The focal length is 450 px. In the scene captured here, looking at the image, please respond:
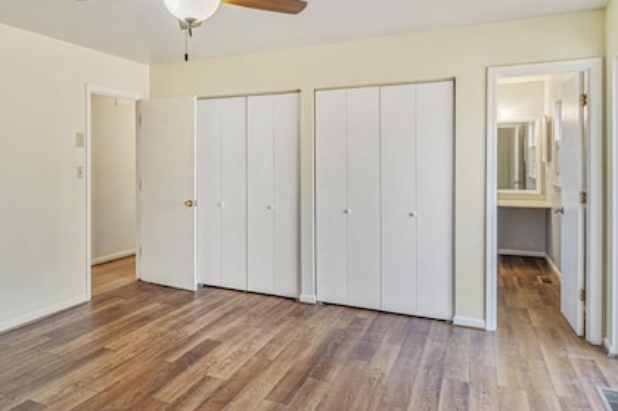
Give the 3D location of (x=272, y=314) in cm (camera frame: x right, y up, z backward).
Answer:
(-34, -93, -393)

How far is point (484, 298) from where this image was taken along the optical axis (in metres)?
3.75

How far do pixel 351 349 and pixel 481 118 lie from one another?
78.9 inches

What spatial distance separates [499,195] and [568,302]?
249 centimetres

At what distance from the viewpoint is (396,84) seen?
12.6 ft

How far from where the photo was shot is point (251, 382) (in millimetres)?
2734

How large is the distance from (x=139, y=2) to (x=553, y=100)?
4.68 m

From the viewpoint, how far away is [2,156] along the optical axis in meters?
3.16

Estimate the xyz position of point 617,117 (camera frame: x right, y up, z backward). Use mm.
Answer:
(1978, 589, -3194)

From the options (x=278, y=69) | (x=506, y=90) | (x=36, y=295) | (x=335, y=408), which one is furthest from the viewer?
(x=506, y=90)

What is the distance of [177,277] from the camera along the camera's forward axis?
4530 mm

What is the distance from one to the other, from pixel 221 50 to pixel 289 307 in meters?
2.47

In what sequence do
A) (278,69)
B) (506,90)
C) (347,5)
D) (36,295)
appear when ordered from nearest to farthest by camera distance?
1. (347,5)
2. (36,295)
3. (278,69)
4. (506,90)

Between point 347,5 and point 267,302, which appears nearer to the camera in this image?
point 347,5

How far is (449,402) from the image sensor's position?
8.65 ft

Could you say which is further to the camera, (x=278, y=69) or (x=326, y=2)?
(x=278, y=69)

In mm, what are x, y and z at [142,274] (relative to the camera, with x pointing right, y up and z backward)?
(-1828, -755, -4755)

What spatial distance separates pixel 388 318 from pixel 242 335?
1249mm

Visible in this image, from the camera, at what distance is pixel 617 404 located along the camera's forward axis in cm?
270

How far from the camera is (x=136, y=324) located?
11.6 ft

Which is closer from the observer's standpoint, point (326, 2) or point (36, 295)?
point (326, 2)

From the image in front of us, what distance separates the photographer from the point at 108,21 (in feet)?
10.2

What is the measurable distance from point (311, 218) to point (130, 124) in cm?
334
